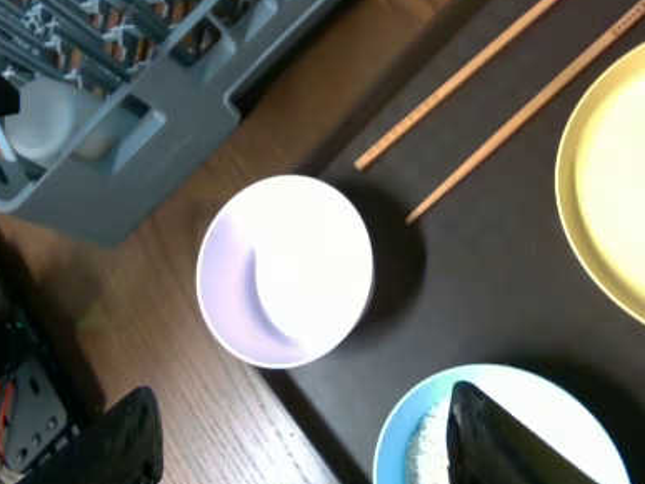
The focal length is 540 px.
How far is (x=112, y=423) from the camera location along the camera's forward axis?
0.08 m

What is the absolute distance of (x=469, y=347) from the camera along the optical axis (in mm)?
331

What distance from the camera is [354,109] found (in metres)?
0.39

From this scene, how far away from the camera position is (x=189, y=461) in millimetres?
384

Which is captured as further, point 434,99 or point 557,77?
point 434,99

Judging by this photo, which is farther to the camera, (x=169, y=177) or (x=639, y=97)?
(x=169, y=177)

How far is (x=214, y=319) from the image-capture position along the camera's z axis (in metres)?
0.35

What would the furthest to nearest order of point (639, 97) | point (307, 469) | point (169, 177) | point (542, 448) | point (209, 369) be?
point (169, 177) → point (209, 369) → point (307, 469) → point (639, 97) → point (542, 448)

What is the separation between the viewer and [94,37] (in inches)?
18.83

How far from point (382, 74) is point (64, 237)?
1.014 feet

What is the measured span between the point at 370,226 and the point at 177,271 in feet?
0.52

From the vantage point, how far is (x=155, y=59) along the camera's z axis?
0.34 m

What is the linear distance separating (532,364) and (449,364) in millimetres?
47

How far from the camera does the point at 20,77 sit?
0.40 m

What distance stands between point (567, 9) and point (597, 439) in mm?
259

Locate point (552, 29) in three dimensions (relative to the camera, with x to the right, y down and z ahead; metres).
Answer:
(0.147, -0.136, 0.350)

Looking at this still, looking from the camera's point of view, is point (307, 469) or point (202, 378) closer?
point (307, 469)

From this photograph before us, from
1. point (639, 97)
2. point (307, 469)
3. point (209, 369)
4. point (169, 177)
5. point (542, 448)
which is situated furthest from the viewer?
point (169, 177)

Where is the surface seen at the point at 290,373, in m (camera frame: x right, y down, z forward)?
(-0.022, 0.089, 0.368)

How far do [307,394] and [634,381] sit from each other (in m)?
0.19

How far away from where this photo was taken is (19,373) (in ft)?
1.38

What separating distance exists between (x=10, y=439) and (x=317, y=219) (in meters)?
0.29

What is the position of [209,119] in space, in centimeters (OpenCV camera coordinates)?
(-8.6, -9.2, 40.1)
